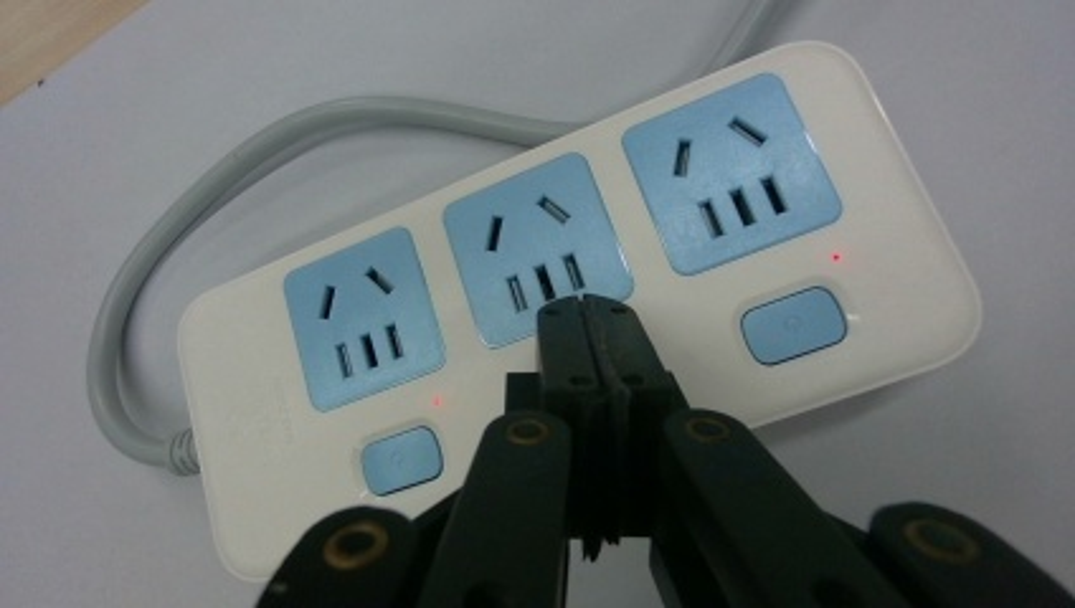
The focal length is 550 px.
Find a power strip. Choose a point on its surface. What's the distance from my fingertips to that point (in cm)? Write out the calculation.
Where the fingertips would meet: pixel (587, 335), depth ≈ 11.2 cm
Power strip: pixel (728, 209), depth ≈ 11.0 cm
Ahead = object depth - fingertip depth = 11.0 - 11.2 = -0.2 cm
Right of the fingertips ≈ 2.8 cm
Down from the fingertips ≈ -2.6 cm
Distance = √(ahead² + right² + down²) = √((-0.2)² + 2.8² + (-2.6)²) = 3.8 cm
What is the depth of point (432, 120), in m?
0.156
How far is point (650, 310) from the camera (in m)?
0.111
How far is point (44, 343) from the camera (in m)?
0.181
